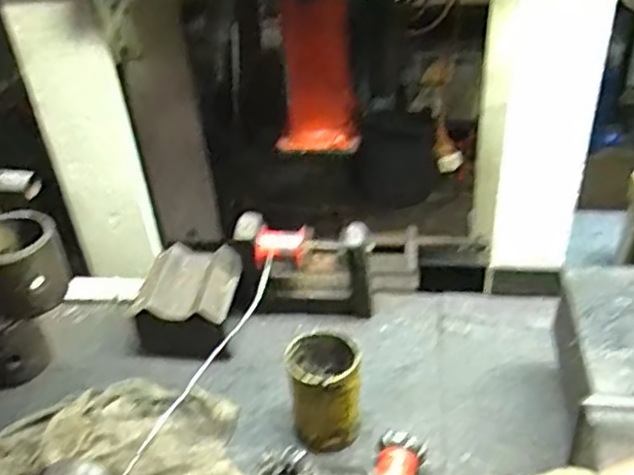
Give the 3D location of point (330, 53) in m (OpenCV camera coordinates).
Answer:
(0.021, -0.277, 1.012)

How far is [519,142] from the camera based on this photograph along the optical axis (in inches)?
35.76

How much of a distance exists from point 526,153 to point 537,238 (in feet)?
0.430

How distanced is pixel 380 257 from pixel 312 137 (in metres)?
0.271

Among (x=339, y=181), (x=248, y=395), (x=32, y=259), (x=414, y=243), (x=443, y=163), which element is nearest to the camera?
(x=32, y=259)

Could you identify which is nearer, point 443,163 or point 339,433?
point 339,433

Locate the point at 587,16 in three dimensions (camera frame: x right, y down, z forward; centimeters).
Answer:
(32.2, -26.3, 80.0)

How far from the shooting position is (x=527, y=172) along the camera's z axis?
926 millimetres

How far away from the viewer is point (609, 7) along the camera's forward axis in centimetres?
78.9

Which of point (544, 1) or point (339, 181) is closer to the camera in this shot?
point (544, 1)

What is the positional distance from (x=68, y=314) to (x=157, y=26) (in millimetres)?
571

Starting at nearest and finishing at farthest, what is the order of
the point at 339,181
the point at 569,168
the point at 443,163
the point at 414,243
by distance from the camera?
the point at 569,168 → the point at 414,243 → the point at 443,163 → the point at 339,181

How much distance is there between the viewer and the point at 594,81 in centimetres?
84.9

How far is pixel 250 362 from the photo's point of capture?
2.673ft

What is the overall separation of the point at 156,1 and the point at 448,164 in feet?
2.051

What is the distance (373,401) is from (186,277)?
284 mm

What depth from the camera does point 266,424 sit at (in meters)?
0.748

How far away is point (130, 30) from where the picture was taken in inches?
47.15

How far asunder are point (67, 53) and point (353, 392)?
0.605 metres

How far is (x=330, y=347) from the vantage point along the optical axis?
0.724 meters

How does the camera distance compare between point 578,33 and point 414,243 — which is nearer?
point 578,33

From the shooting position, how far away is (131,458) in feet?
2.163

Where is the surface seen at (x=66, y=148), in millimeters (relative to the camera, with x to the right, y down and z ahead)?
(-375, -133, 1005)
